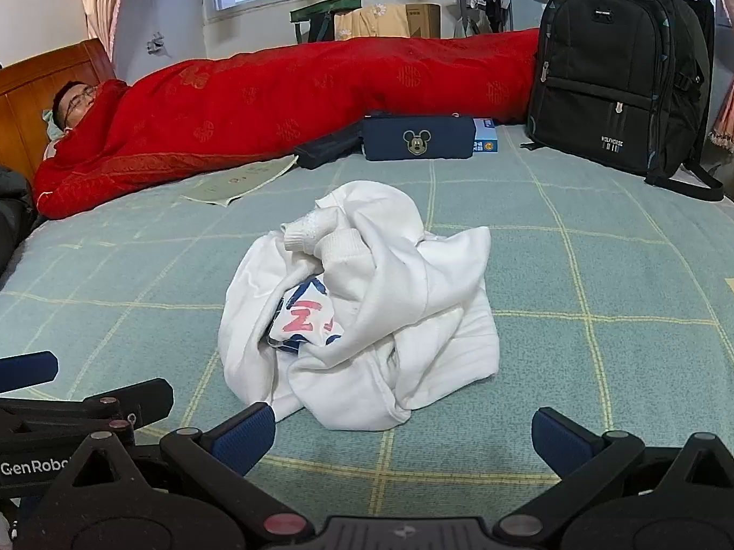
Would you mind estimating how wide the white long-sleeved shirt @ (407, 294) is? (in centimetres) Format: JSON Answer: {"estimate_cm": 21.1}
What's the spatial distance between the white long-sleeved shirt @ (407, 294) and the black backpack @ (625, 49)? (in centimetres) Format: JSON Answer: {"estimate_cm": 67.6}
